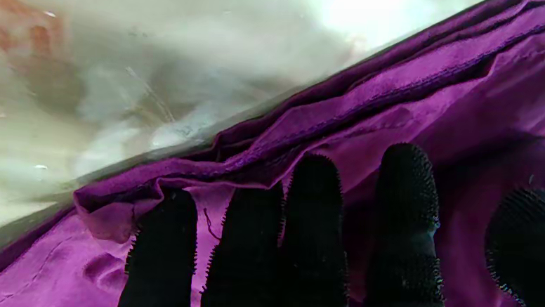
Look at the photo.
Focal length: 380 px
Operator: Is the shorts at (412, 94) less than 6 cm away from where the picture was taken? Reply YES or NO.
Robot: NO
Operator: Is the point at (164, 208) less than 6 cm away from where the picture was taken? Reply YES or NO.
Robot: NO
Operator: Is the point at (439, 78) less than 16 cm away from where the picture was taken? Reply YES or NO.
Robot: YES
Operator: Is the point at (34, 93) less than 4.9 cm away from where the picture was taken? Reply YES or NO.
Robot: NO
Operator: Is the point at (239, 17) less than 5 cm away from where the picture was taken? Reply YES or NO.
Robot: NO
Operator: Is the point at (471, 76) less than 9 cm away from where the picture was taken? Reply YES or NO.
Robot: NO
